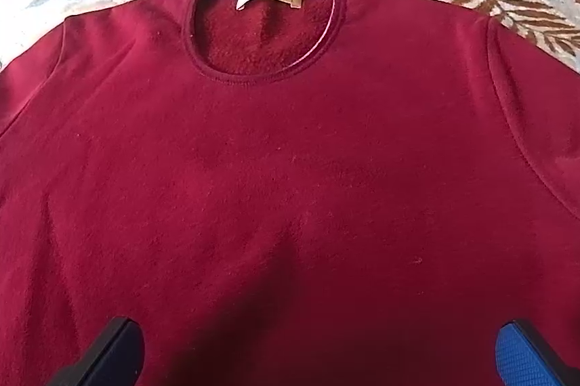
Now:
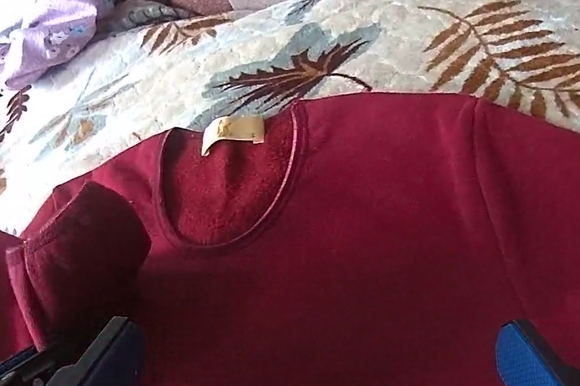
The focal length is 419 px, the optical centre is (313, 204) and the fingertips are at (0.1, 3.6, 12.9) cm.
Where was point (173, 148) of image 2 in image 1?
out of view
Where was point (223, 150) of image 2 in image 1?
[262, 6]
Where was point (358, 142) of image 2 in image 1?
[389, 24]
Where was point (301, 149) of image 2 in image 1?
[338, 18]
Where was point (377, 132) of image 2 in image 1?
[405, 20]
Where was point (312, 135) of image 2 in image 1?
[348, 10]
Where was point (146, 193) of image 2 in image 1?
[175, 29]
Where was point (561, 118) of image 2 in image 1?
[549, 51]
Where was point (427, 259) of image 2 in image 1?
[446, 112]
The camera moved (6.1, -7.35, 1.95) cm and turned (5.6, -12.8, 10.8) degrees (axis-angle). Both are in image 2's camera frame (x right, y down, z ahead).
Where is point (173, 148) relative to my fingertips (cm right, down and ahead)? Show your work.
In image 1: out of view, so can't triangulate
Estimated depth ≈ 28.9 cm
Right of the camera ≈ -10.2 cm
Down from the camera ≈ -4.0 cm
Offset = (right, down, depth) − fingertips = (-10.2, -4.0, 28.9) − (0.1, 3.6, 12.9) = (-10.3, -7.6, 16.0) cm
Is that point where the fingertips would close? no
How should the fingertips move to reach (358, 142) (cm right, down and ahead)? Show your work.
In image 1: (389, 24)
Lens distortion: too large to triangulate
Estimated depth ≈ 23.5 cm
Right of the camera = (x − centre x) × depth / focal length = (358 − 313) × 23.5 / 419 = 2.5 cm
Down from the camera = (y − centre y) × depth / focal length = (142 − 204) × 23.5 / 419 = -3.5 cm
Offset = (right, down, depth) − fingertips = (2.5, -3.5, 23.5) − (0.1, 3.6, 12.9) = (2.4, -7.1, 10.6) cm
Is that point where the fingertips would close? no
